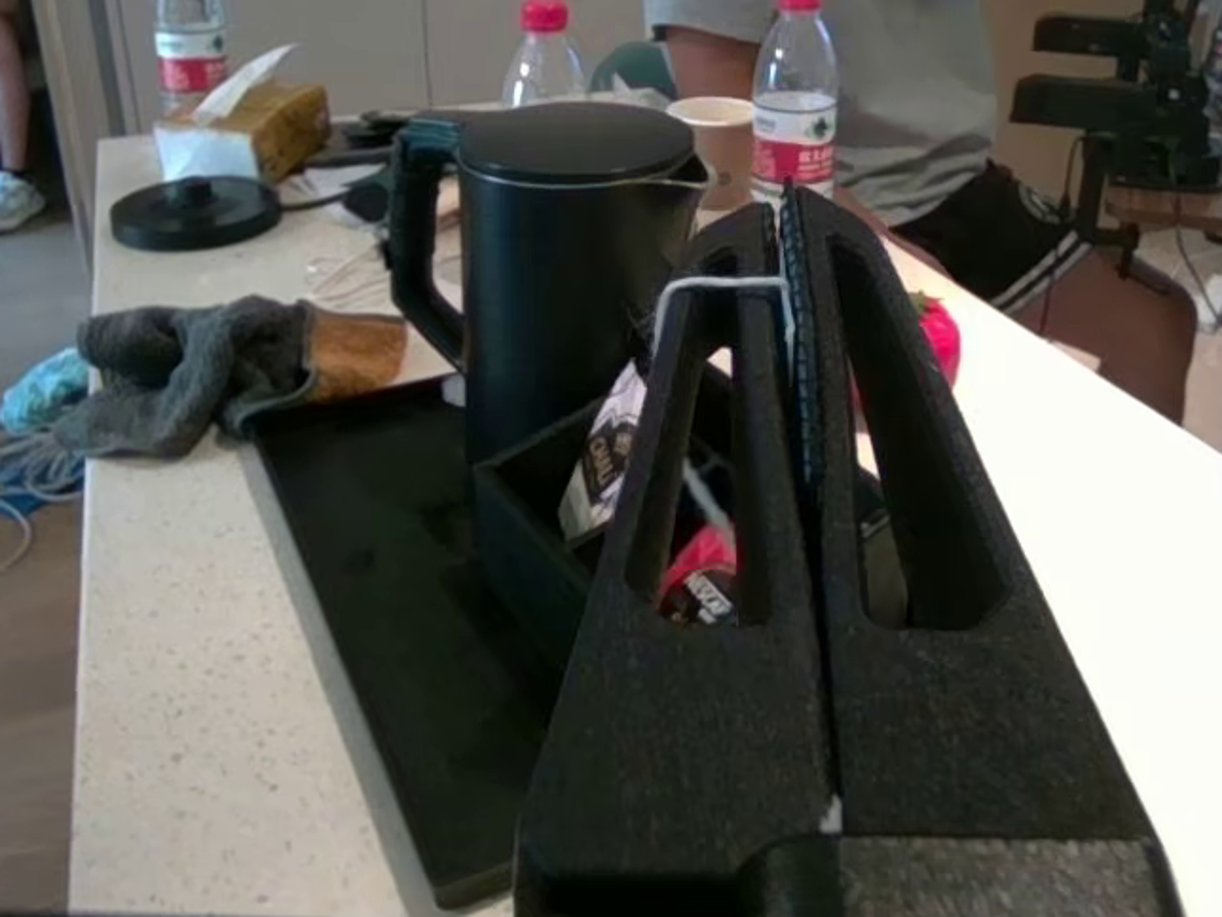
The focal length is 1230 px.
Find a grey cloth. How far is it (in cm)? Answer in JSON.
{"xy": [198, 369], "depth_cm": 71.9}
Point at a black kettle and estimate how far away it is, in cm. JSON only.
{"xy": [577, 173], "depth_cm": 57.6}
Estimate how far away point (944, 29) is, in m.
1.45
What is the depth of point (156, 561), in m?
0.61
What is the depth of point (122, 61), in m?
2.08
